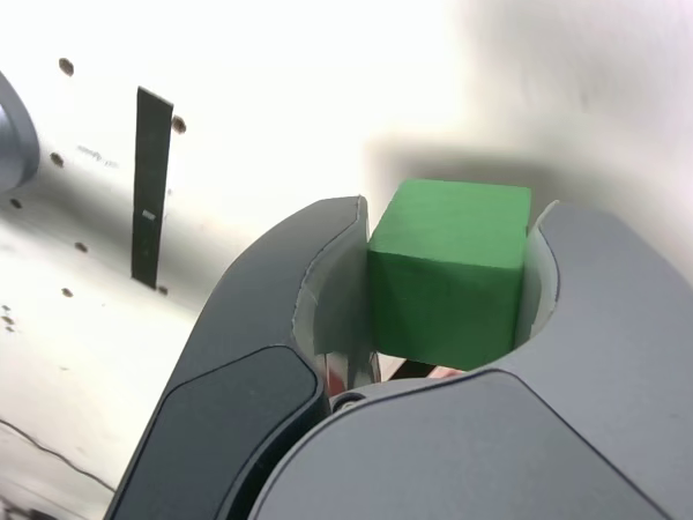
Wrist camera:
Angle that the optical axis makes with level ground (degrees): 47
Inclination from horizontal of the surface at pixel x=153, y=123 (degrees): 0
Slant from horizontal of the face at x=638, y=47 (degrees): 0
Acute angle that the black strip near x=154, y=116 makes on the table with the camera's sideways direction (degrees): 70
